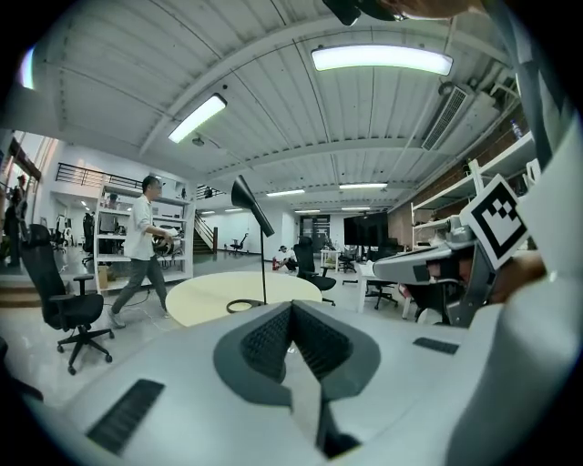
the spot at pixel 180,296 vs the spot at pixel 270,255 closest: the spot at pixel 180,296
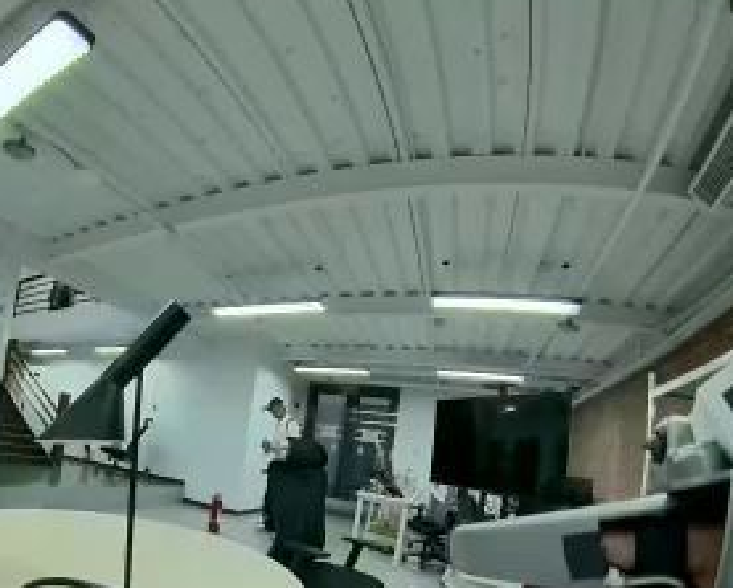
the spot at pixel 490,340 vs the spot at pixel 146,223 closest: the spot at pixel 146,223
